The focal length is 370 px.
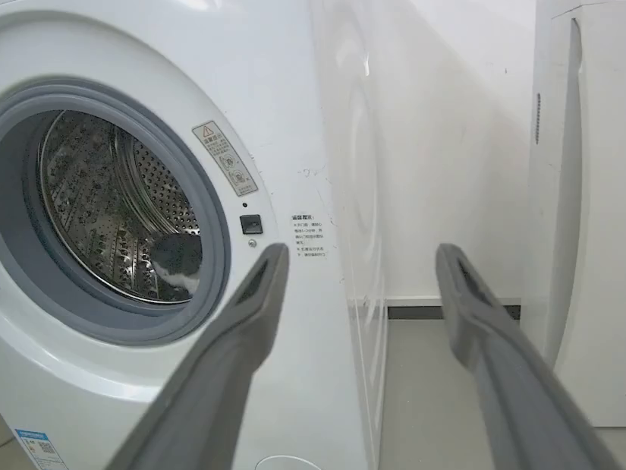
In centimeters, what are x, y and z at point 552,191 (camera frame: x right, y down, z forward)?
(35.4, -6.4, 51.7)

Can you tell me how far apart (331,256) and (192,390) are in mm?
322

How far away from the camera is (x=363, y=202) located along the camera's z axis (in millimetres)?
592

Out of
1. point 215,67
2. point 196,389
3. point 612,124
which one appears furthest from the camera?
point 612,124

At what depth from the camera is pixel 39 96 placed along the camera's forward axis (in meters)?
0.43

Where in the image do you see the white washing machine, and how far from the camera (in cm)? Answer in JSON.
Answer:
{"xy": [297, 63], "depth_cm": 32.6}

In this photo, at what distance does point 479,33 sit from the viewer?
715mm

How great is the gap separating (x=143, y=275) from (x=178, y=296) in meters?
0.08

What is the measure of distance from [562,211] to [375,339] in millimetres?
364

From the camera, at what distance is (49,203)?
1.929 feet

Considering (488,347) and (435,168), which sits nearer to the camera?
(488,347)

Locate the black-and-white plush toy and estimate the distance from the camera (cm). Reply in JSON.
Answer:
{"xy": [180, 262], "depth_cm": 63.6}

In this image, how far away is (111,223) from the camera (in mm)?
645

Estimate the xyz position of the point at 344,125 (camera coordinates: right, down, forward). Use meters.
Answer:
(0.038, -0.129, 0.441)

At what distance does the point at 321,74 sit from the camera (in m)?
0.33

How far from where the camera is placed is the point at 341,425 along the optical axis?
1.589 feet

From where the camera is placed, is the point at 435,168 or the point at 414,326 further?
the point at 414,326

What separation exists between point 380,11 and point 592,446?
0.86 meters

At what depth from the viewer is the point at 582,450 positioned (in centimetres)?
5.6
